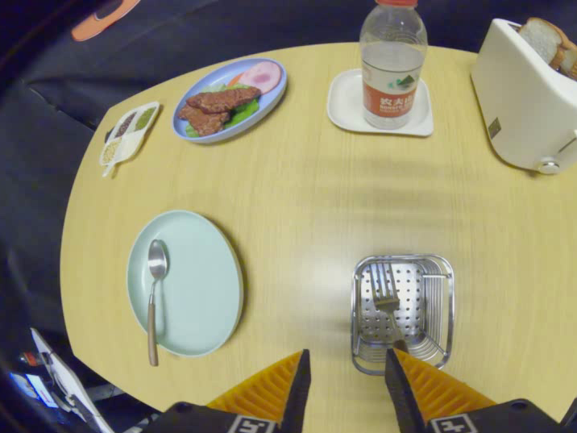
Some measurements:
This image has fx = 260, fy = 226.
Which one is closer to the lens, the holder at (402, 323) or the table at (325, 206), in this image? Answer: the holder
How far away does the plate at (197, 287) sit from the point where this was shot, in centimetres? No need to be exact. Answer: 32 centimetres
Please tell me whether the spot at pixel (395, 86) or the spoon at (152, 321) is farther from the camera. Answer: the spoon at (152, 321)
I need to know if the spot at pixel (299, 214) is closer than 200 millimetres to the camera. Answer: no
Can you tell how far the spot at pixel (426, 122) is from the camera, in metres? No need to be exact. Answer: 0.29 metres
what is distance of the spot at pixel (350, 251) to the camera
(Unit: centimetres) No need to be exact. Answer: 28 centimetres
